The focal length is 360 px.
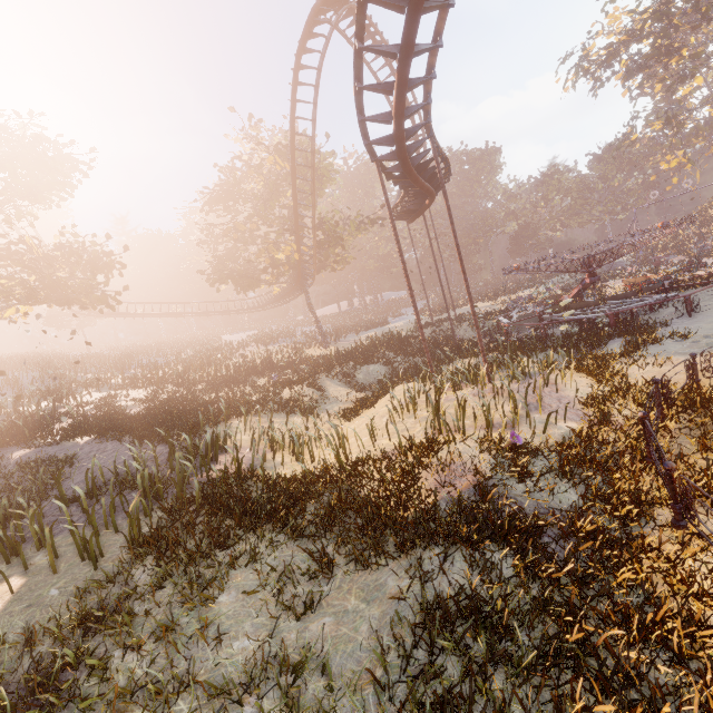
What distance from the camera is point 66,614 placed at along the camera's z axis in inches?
216

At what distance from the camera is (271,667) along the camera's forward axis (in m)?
4.13

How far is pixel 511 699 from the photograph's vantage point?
3416 mm

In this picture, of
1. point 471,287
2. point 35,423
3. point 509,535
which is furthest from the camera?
point 471,287

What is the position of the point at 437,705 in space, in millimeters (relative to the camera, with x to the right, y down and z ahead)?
(841, 3636, 3711)

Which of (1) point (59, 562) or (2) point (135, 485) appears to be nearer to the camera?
(1) point (59, 562)

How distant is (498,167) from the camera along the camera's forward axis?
71.4 m

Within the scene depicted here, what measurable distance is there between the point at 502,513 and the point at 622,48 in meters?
52.5

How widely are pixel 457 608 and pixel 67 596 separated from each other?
6254 mm

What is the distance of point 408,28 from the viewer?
27.3 feet

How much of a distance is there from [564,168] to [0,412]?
95.3m

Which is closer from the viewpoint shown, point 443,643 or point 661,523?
point 443,643

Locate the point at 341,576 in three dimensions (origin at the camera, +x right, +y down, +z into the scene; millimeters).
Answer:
(-257, 3759, 6090)

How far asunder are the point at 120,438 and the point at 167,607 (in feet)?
35.6

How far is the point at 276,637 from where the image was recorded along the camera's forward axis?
4.80m

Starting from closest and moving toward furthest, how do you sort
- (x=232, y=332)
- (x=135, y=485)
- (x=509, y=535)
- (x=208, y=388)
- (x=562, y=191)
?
1. (x=509, y=535)
2. (x=135, y=485)
3. (x=208, y=388)
4. (x=232, y=332)
5. (x=562, y=191)

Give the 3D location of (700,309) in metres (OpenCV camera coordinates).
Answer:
(15.33, -2.11, 15.91)

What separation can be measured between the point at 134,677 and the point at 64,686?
77 cm

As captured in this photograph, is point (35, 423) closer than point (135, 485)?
No

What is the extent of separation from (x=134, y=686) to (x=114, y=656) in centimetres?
72

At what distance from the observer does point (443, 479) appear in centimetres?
746

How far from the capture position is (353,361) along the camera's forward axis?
2244 cm

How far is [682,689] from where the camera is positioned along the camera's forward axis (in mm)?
3740
